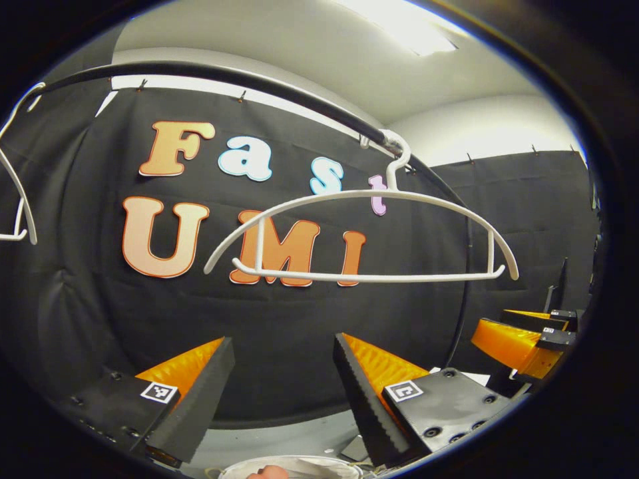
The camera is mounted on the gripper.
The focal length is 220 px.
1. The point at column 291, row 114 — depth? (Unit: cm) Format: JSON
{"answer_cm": 86}
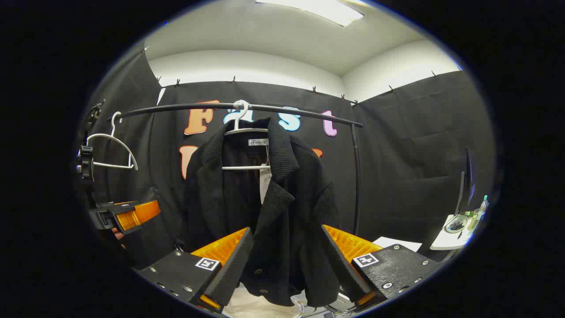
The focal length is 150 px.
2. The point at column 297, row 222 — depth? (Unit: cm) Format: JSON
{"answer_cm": 25}
